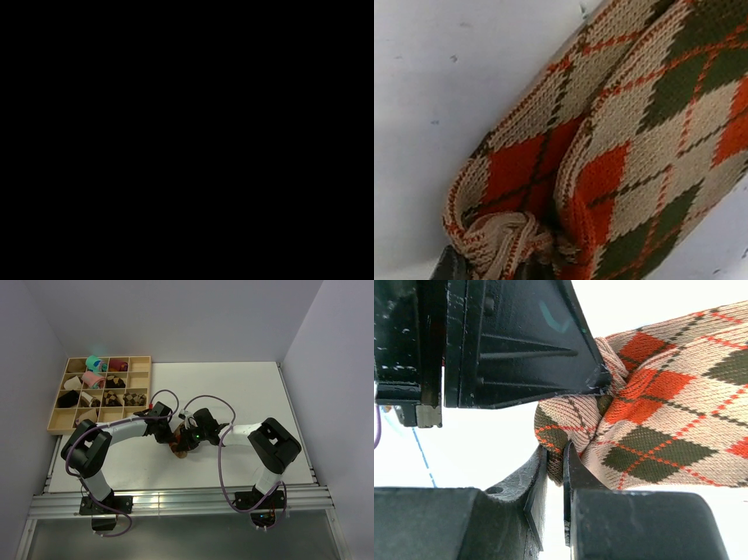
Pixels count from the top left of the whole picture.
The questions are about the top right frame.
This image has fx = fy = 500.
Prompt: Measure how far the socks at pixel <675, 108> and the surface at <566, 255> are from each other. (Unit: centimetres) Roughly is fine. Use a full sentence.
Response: Between the socks at pixel <675, 108> and the surface at <566, 255>, the distance is 5 cm.

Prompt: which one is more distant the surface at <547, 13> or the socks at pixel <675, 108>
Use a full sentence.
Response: When the surface at <547, 13> and the socks at pixel <675, 108> are compared by camera distance, the farther is the socks at pixel <675, 108>.

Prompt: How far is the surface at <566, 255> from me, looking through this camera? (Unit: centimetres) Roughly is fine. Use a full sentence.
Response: Seen from the camera, the surface at <566, 255> lies at a depth of 15 cm.

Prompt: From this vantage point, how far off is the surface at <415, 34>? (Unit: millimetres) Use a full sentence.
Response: The depth of the surface at <415, 34> is 116 mm.

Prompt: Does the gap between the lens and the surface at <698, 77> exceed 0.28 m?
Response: no

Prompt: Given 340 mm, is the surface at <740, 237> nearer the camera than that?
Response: yes

